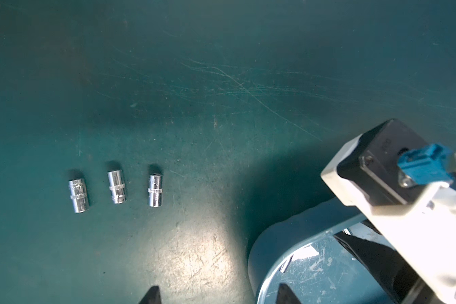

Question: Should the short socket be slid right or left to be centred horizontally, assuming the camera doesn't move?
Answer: right

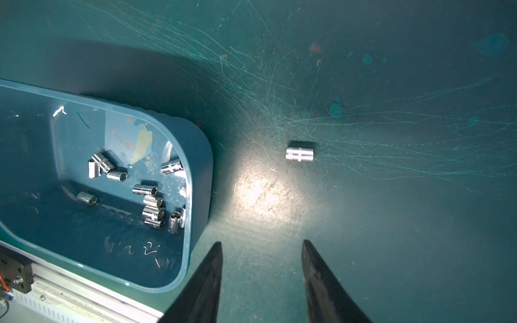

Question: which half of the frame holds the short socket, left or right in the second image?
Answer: left

